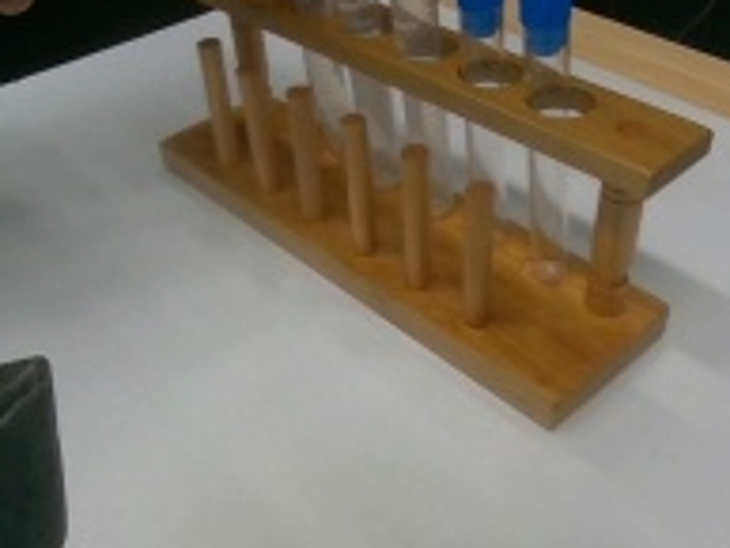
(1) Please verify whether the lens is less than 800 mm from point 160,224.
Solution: Yes
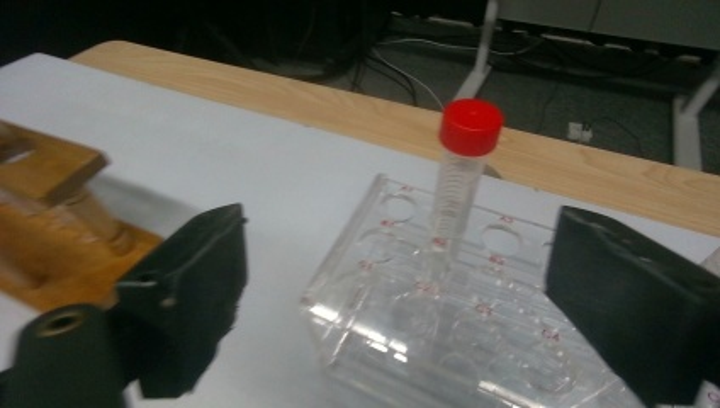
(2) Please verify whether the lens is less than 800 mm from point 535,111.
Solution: No
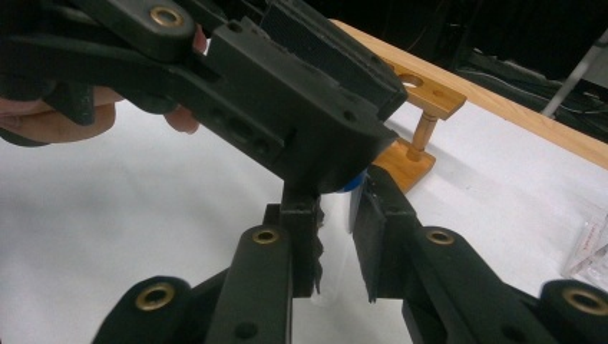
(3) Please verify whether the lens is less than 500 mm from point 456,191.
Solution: Yes
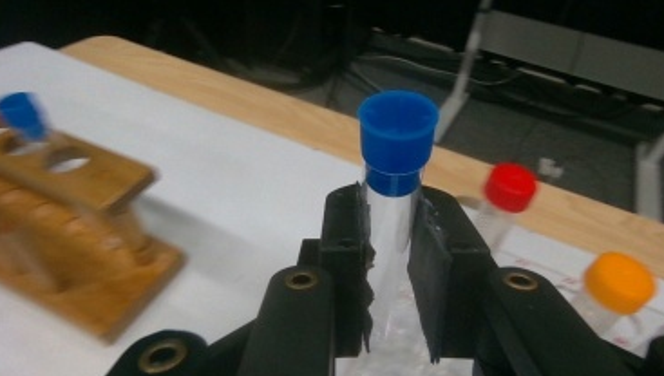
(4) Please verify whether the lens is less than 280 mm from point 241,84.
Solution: No
